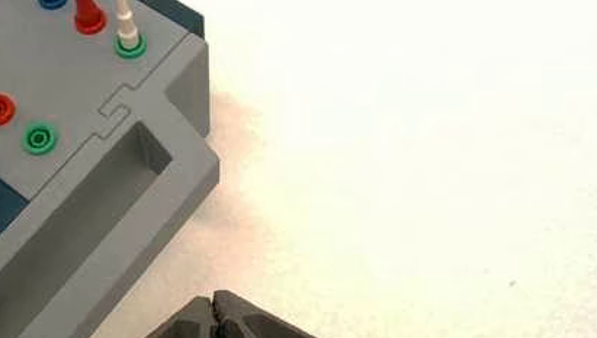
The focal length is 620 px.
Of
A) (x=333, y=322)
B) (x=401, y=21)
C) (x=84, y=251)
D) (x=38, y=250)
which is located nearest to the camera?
(x=38, y=250)

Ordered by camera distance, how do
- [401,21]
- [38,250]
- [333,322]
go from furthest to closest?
[401,21], [333,322], [38,250]

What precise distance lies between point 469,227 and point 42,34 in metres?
0.221

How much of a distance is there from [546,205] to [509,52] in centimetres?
9.2

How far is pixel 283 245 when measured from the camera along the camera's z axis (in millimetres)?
309

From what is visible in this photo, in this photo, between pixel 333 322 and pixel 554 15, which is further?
pixel 554 15

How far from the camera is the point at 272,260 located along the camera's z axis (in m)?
0.305

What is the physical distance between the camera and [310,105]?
347 mm

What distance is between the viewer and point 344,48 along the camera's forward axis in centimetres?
36.7

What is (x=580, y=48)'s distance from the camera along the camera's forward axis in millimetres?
380

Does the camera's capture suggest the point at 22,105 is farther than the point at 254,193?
No

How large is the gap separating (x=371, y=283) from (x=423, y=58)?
0.447 ft

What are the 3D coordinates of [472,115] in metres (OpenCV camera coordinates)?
(0.089, -0.028, 0.354)

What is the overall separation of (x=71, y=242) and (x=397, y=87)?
0.201 m

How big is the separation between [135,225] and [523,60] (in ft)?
0.824

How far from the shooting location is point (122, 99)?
240 mm

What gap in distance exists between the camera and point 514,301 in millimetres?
309

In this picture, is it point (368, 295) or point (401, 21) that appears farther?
point (401, 21)

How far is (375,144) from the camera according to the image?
34.0cm

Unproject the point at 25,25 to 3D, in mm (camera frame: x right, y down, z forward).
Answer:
(-117, -62, 252)

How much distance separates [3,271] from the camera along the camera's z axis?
20.6 cm

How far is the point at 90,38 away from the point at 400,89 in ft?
0.575

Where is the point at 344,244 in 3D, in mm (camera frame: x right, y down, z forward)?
(21, 38, 312)
